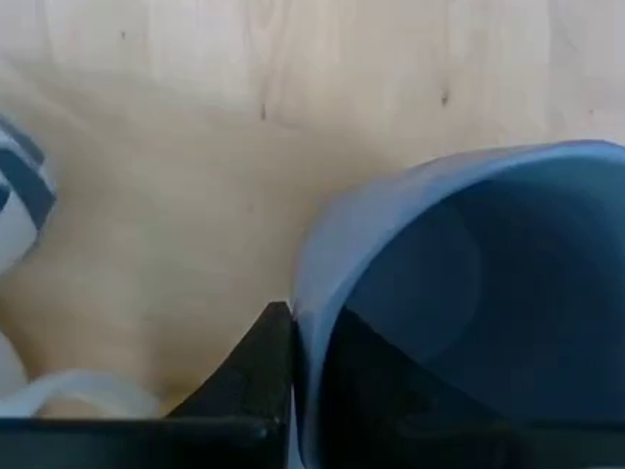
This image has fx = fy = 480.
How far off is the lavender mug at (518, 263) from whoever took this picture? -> It's 6.5 in away.
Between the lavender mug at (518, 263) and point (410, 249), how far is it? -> They're about 1.5 in apart.
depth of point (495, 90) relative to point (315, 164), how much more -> Around 1.6 in deeper.
